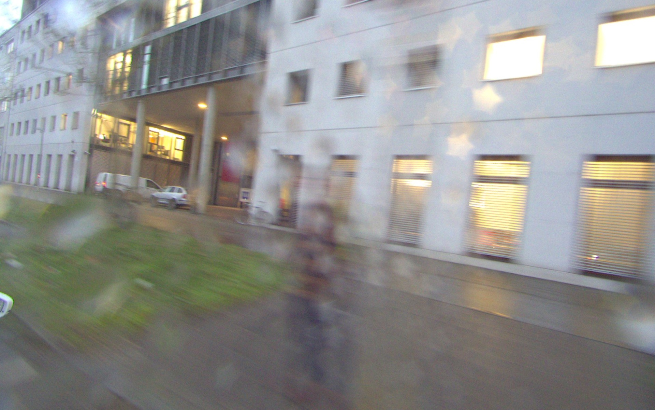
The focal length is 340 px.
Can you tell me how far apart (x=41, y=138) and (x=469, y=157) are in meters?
39.8

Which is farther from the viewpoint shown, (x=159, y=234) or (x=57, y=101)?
(x=57, y=101)

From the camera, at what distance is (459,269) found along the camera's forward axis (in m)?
9.05

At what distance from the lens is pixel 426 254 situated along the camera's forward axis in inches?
422

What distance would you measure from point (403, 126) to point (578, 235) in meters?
8.66

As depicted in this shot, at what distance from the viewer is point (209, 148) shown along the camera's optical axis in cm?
1919

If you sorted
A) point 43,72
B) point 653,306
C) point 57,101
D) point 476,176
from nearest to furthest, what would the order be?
point 653,306
point 43,72
point 476,176
point 57,101

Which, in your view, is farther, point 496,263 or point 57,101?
point 57,101

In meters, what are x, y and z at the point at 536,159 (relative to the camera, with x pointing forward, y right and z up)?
(9.16, 5.65, 1.43)

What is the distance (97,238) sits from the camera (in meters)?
7.74

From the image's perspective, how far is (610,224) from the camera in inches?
328

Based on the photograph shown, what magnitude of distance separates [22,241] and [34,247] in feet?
3.79

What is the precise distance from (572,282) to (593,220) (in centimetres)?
159

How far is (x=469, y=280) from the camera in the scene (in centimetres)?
764

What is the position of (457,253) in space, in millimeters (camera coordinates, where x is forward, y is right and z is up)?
(10203, 3889, -1142)

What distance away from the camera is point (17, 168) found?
36651 mm

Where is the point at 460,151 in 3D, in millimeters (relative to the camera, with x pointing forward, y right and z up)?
(10320, 4033, 1846)

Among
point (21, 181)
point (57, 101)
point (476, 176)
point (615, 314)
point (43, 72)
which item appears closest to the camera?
point (615, 314)

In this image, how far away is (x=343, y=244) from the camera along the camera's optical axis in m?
2.48

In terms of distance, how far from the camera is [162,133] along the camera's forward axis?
34.8 meters

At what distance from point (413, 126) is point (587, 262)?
29.5ft

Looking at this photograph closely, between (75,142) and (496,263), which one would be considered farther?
(75,142)

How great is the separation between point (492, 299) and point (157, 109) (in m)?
27.7
